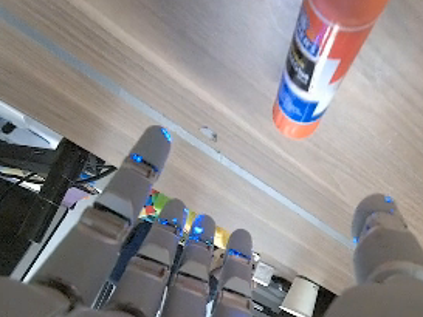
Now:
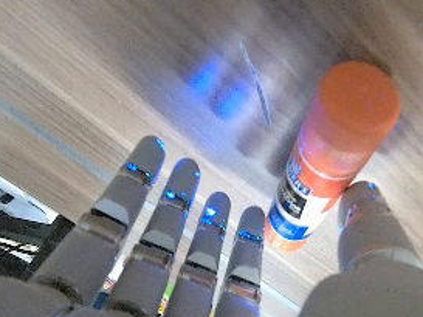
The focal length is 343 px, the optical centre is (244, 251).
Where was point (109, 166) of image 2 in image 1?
[107, 68]
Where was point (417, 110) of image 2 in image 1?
out of view
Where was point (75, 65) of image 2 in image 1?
out of view
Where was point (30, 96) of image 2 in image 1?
out of view
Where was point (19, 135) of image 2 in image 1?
[9, 41]
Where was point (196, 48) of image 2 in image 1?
out of view
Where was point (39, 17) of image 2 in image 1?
out of view
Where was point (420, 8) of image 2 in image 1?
out of view
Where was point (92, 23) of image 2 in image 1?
out of view
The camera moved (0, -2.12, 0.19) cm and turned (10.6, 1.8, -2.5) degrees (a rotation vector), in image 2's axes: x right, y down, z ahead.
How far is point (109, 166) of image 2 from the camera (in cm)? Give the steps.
Match in image 1: (107, 68)
Lens distortion: small, but non-square pixels can throw off triangulation
Depth: about 27.9 cm
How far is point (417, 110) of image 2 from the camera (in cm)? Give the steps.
Match in image 1: out of view, so can't triangulate
Depth: about 11.8 cm
